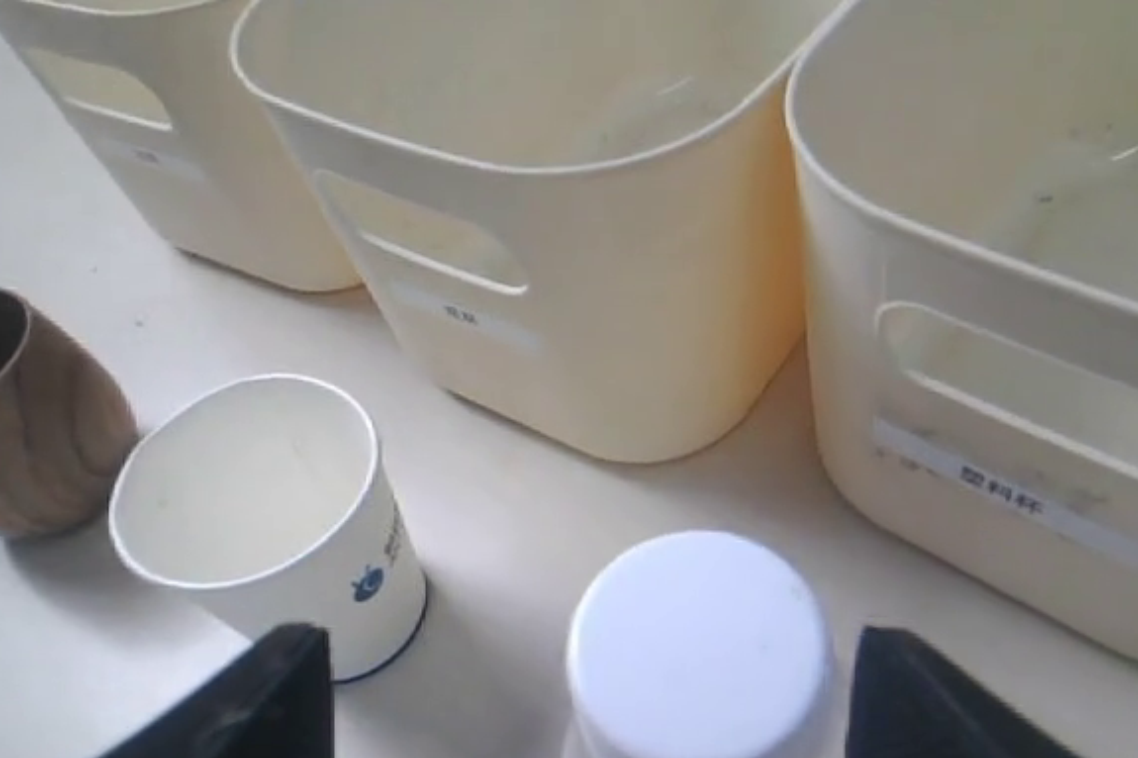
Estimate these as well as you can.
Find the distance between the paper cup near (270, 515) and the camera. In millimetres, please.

326 millimetres

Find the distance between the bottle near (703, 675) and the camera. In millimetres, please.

137 millimetres

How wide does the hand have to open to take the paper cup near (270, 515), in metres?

0.096 metres

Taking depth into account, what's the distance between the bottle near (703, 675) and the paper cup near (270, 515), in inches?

8.9 inches

